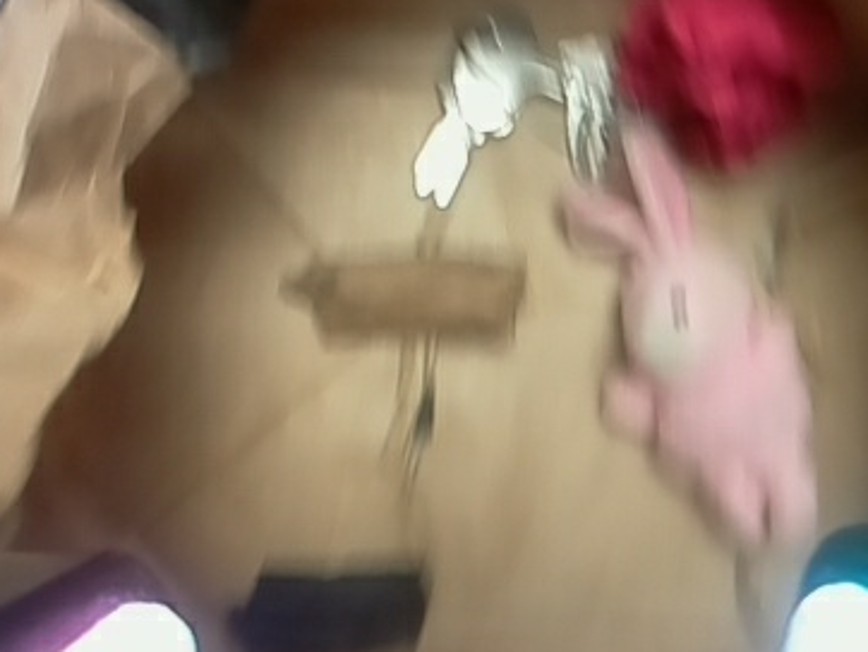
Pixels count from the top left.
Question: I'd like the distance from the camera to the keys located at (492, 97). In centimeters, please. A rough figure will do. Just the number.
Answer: 23

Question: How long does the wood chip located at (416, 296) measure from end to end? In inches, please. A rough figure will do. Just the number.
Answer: 3

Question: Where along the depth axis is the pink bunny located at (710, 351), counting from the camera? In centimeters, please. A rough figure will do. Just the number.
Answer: 21

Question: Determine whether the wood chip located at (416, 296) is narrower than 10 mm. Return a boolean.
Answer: false

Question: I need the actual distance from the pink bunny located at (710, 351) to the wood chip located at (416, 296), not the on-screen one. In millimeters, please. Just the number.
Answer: 83

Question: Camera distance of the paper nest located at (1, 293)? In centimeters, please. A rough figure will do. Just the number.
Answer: 13

